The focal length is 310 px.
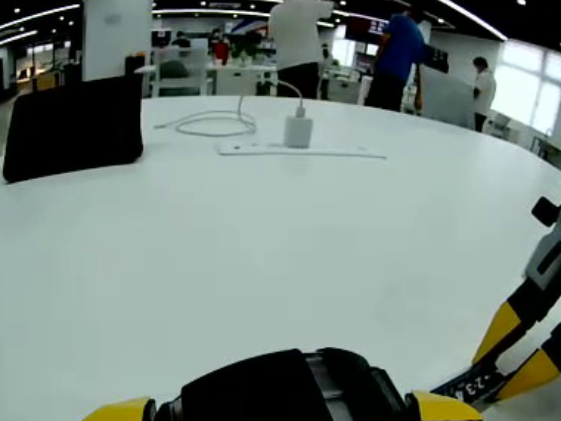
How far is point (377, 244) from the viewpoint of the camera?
0.934 ft

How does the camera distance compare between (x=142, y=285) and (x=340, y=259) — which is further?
(x=340, y=259)

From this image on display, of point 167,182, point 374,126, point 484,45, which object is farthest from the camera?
point 484,45

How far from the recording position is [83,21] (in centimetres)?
387.6

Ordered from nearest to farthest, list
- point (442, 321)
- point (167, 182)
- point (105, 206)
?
point (442, 321)
point (105, 206)
point (167, 182)

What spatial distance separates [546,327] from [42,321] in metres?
0.409

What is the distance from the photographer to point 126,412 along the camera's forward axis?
0.253 feet

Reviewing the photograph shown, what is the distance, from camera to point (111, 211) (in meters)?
0.288

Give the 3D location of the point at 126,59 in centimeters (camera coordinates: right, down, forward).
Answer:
(-264.5, -265.3, 452.1)

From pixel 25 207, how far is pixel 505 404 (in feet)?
1.592

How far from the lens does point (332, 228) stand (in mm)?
301

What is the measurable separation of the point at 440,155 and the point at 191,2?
6611 mm

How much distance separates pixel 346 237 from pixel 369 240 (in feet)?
0.077

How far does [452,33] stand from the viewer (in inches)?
214.51

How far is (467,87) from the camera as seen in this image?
4.795 feet

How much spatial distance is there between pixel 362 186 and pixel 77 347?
1.191 feet

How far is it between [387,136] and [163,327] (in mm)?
686

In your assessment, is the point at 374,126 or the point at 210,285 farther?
the point at 374,126

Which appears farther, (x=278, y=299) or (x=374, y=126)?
(x=374, y=126)

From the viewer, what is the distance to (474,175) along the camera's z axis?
1.878 ft

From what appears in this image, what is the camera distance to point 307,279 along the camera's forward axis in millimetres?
230

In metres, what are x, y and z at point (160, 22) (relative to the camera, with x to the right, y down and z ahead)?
(-2.478, -3.915, 5.319)

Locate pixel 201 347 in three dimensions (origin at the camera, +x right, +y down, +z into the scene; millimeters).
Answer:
(-47, 78, 166)
